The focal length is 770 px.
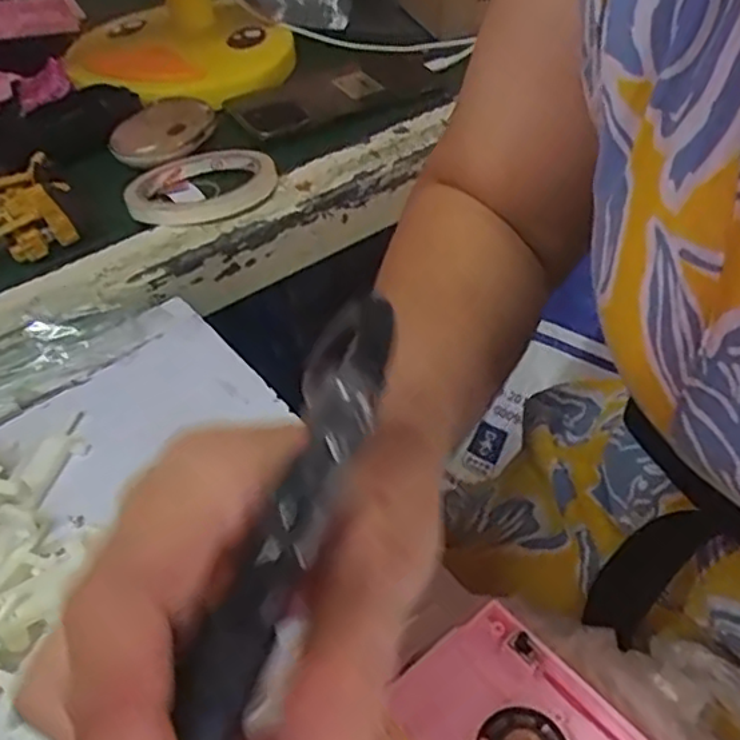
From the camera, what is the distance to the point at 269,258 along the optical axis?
49.7 cm

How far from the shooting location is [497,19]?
32.7 cm

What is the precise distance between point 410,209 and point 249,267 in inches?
5.67

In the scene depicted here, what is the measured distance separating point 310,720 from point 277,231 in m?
0.381

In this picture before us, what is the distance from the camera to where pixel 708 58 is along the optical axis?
0.699 ft

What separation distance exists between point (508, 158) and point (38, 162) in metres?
0.304

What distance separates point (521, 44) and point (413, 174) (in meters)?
0.217

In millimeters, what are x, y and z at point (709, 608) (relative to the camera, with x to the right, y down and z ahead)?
(131, 92, 298)

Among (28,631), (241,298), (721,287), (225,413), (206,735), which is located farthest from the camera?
(241,298)

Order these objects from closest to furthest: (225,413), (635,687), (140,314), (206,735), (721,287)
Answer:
1. (206,735)
2. (721,287)
3. (635,687)
4. (225,413)
5. (140,314)

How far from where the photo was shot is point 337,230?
0.522 meters

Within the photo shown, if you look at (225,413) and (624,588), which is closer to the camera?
(624,588)

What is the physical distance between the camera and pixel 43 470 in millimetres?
362

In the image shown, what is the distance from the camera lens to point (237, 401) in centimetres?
39.1

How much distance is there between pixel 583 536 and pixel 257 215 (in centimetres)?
27.4

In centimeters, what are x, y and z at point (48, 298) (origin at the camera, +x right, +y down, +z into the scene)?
(-18.1, -4.0, 43.4)

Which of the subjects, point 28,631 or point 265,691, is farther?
point 28,631

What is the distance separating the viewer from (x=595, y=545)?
37.1cm

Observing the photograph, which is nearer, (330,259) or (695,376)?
(695,376)

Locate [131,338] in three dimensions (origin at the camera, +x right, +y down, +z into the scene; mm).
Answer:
(-131, -17, 424)

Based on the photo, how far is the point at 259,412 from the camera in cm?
39.0

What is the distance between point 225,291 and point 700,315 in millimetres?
329

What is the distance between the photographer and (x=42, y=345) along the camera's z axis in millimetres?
410
